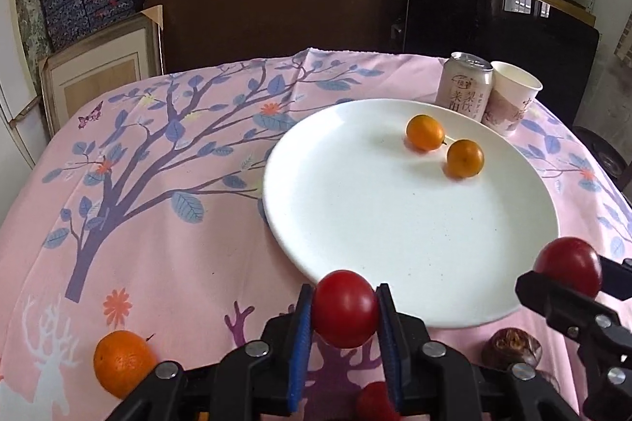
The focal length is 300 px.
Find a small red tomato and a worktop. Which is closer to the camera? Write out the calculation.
Small red tomato: pixel (345, 307), depth ≈ 10.3 cm
Worktop: pixel (154, 240), depth ≈ 21.6 cm
Compare the depths: 10.3 < 21.6
Closer to the camera: small red tomato
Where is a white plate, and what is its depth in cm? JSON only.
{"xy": [348, 211], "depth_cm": 24.2}
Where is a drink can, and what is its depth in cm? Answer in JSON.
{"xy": [464, 88], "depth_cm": 29.5}
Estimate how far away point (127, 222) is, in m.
0.23
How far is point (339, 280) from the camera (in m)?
0.11
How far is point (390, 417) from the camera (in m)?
0.13
